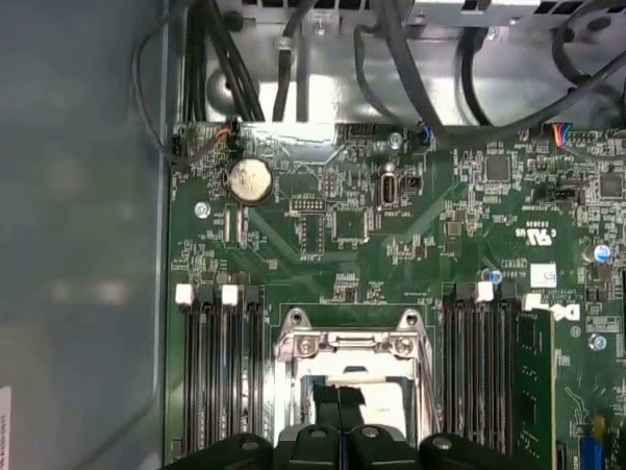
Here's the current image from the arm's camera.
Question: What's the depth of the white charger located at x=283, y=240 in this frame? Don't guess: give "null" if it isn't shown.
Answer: null

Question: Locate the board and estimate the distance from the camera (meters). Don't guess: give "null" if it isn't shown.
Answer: x=336, y=231, 0.206 m

